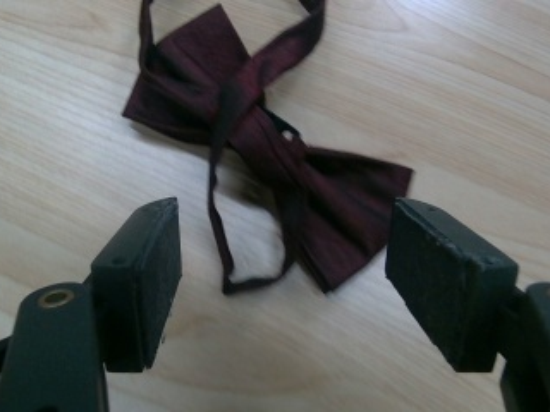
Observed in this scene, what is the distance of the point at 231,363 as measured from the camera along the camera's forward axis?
141mm

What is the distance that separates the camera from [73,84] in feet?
0.506

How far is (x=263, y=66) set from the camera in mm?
155

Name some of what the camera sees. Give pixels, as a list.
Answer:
- bow tie [270,146]

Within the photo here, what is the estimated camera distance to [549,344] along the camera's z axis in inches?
2.31

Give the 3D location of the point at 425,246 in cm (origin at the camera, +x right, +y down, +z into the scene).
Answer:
(3.4, 0.9, 8.7)

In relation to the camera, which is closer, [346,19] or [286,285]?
[286,285]

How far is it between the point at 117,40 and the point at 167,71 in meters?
0.029

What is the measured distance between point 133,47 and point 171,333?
0.405 feet

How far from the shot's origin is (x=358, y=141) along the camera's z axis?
0.165m

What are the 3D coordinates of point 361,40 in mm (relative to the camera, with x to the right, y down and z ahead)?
(40, -78, 176)

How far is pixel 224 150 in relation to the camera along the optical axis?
0.156 metres

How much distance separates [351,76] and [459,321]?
0.416 feet

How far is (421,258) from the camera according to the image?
8.8 cm

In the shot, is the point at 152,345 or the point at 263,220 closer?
the point at 152,345

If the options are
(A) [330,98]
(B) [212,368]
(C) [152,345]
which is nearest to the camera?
(C) [152,345]

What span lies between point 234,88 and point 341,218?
0.063 metres

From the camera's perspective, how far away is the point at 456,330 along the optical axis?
0.076 m
